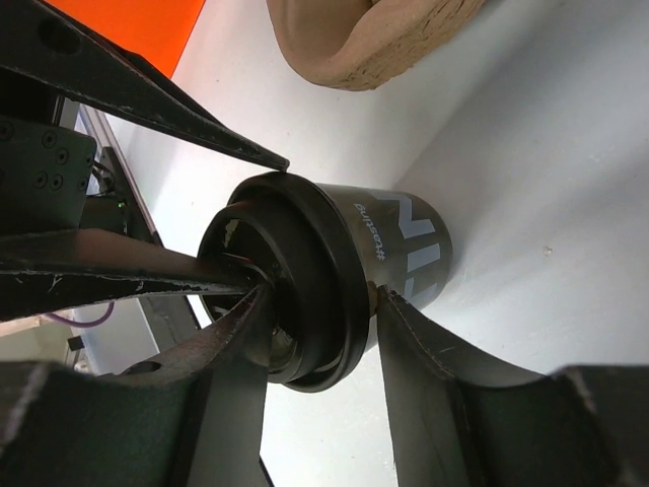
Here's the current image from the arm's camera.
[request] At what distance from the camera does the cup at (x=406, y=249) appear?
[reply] The cup at (x=406, y=249) appears at a camera distance of 16.8 cm.
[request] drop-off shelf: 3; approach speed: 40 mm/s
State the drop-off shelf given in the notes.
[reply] Shelf 3
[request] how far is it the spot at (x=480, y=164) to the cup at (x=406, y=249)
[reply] The direct distance between the spot at (x=480, y=164) and the cup at (x=406, y=249) works out to 6.1 cm.
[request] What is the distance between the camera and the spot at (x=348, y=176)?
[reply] The spot at (x=348, y=176) lies at roughly 24.9 cm from the camera.
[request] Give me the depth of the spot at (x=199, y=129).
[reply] The spot at (x=199, y=129) has a depth from the camera of 12.7 cm.
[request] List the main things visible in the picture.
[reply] A cup with a black lid, black gripper fingers, a brown object, an orange object and a pale surface are in view.
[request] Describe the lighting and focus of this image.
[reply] The scene is brightly lit and mostly sharp, with the gripper parts closest to the camera looking dark and blurry.
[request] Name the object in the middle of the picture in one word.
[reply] Cup
